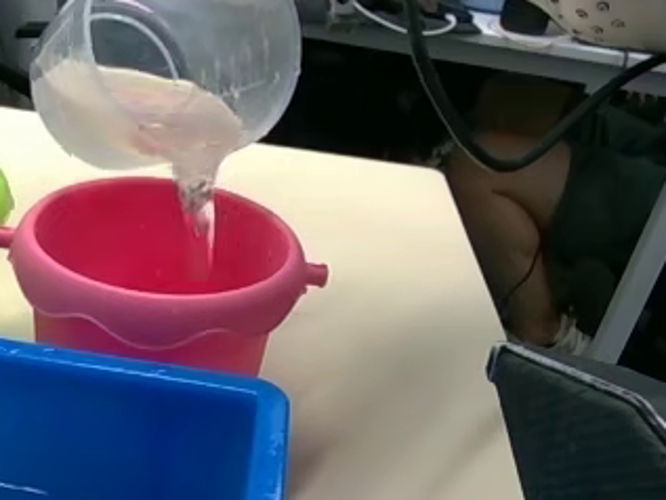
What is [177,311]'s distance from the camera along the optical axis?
28.9cm

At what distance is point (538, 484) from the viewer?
0.292 feet

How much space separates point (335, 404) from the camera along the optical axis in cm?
40.7

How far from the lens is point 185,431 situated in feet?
0.868

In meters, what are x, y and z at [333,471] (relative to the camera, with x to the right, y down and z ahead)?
(-0.001, 0.098, 0.364)

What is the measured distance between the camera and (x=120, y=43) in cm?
32.6

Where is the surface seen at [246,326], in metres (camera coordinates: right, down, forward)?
(-0.032, 0.029, 0.306)

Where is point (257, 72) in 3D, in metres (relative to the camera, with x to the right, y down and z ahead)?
(-0.031, -0.070, 0.334)

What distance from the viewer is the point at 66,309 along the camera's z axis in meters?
0.292

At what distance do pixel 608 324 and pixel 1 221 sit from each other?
1097 mm

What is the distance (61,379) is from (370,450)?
0.548ft

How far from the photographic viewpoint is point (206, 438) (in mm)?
265

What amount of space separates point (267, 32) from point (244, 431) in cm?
15.8

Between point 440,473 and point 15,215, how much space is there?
31.4cm

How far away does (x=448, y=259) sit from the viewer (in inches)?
22.45

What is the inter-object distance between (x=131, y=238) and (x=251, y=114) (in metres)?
0.085

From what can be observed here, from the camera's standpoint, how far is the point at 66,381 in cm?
26.1
